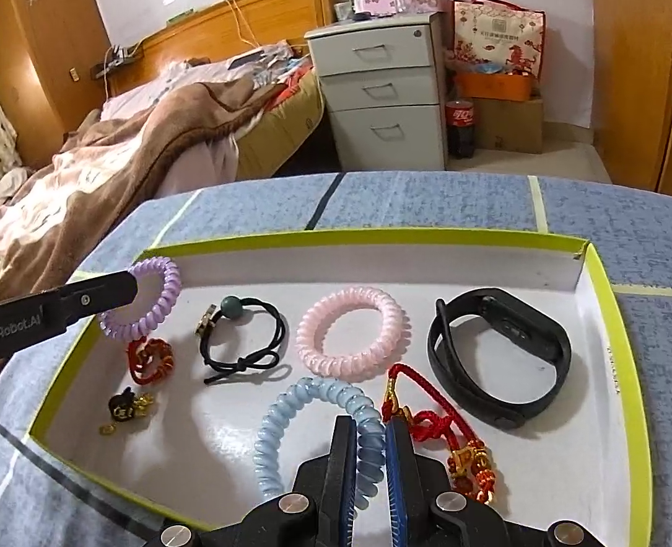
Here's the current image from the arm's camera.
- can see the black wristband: Y
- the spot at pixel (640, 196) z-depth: 22.0 centimeters
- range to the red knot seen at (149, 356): 20.3 centimeters
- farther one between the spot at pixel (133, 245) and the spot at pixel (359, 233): The spot at pixel (133, 245)
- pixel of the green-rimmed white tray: (627, 387)
